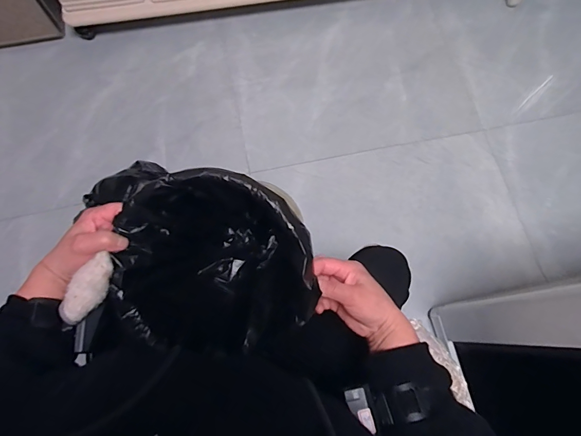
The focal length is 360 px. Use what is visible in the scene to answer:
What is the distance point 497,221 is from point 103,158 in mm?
1251

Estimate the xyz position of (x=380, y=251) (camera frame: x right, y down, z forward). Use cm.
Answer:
(15.9, 5.8, 63.5)

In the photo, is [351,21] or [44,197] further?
[351,21]

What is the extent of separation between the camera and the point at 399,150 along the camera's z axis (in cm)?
117.9

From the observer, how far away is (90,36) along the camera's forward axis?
1222mm

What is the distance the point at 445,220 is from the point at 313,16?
33.38 inches

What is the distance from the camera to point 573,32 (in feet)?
4.380

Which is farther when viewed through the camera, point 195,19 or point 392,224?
point 195,19

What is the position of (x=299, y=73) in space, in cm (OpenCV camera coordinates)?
(3.1, -49.2, 122.7)

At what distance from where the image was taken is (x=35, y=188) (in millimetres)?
1081

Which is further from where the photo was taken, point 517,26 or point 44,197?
point 517,26

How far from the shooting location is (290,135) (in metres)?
1.170

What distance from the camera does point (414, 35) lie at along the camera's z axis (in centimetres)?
133.1

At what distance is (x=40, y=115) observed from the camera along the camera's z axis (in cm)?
116.4

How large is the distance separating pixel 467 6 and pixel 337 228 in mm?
1028

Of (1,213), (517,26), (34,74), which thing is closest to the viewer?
(1,213)

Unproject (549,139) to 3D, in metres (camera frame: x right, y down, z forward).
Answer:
(0.863, -0.261, 1.200)

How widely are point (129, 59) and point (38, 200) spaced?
21.68 inches

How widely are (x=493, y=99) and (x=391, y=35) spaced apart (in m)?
0.425

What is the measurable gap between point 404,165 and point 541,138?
481mm

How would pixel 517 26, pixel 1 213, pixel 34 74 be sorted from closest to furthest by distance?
pixel 1 213 → pixel 34 74 → pixel 517 26

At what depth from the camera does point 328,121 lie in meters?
1.184

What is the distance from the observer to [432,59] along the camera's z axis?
1.311 m
